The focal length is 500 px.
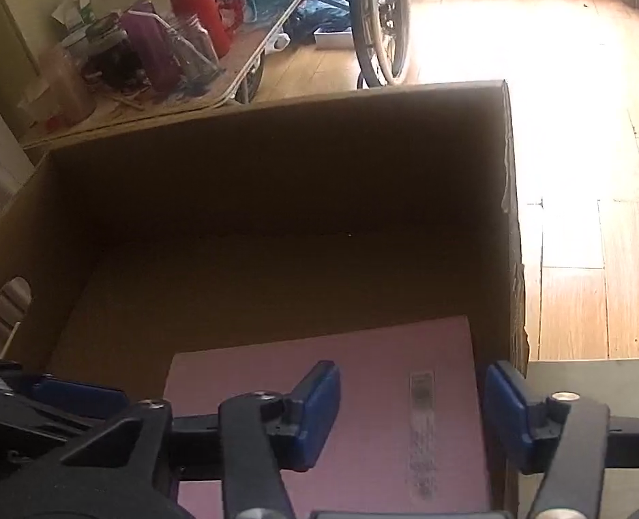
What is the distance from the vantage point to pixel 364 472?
0.809 ft

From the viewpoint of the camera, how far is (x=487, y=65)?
162.5cm

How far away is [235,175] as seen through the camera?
1.189ft

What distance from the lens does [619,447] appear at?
0.08 metres

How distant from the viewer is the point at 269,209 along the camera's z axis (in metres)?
0.38

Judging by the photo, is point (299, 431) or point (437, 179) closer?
point (299, 431)

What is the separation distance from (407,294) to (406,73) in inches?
57.56

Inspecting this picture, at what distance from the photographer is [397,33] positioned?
1565 millimetres

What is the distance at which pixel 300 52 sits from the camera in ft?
6.67

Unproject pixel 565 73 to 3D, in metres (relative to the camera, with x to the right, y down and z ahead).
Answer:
(0.786, -0.626, 1.474)

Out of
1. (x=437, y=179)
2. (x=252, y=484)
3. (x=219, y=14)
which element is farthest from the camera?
(x=219, y=14)

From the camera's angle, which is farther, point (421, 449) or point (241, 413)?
point (421, 449)

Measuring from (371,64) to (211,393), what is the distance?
1295mm

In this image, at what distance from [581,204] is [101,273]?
104.9 centimetres

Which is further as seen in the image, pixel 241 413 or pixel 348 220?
pixel 348 220

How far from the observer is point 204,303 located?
37.0 cm

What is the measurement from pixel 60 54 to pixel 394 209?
968 mm

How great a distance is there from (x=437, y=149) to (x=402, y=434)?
0.17 metres

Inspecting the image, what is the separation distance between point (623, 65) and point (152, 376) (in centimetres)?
172.4

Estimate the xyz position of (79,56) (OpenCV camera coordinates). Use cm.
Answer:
(-55.4, -44.6, 99.8)

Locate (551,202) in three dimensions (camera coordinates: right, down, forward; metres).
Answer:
(0.546, -0.140, 1.126)

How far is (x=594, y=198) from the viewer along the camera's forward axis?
1.09 m

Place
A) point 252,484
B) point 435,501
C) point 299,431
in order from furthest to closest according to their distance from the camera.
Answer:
point 435,501, point 299,431, point 252,484
